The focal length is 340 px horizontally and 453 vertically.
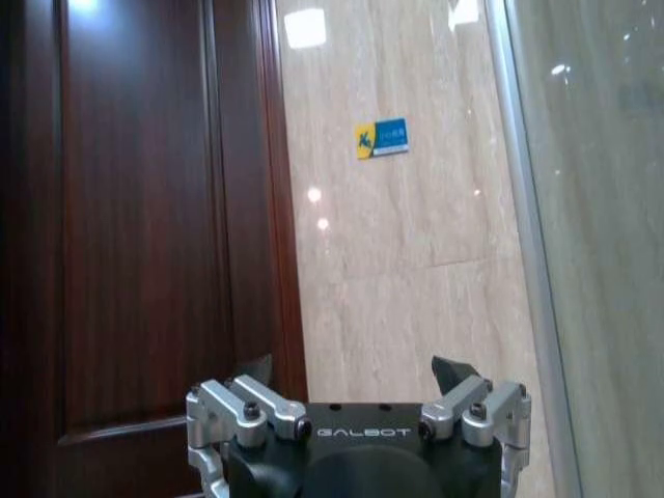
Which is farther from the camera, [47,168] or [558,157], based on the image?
[47,168]

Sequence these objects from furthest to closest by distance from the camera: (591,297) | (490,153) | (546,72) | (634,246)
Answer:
(490,153) → (546,72) → (591,297) → (634,246)

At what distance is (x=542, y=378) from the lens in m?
0.743

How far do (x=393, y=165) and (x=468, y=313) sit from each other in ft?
1.015

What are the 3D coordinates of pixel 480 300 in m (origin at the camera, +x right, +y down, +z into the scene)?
(0.338, 0.082, 0.769)

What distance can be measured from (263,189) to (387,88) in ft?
1.150

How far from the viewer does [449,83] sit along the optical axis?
2.694ft

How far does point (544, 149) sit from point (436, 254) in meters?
0.286

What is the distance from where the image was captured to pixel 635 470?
56.2cm

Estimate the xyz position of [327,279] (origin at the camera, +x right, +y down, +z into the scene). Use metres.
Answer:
(-0.014, 0.045, 0.767)

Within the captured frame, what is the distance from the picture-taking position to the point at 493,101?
2.691 feet

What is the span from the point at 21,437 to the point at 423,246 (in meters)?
1.028

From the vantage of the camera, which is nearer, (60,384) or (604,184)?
(604,184)

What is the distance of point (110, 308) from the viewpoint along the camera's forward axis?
85.6 centimetres

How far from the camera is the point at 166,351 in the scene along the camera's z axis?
84.5 centimetres

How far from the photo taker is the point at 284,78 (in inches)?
31.89

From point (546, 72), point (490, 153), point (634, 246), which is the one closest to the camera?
point (634, 246)

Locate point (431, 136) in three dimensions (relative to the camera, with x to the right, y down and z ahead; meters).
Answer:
(0.234, -0.209, 0.806)

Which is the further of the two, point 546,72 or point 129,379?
point 129,379

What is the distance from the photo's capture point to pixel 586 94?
614 millimetres

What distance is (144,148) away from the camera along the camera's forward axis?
0.902 metres

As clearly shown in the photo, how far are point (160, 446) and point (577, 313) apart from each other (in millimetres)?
965

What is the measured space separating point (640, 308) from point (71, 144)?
128.8 cm
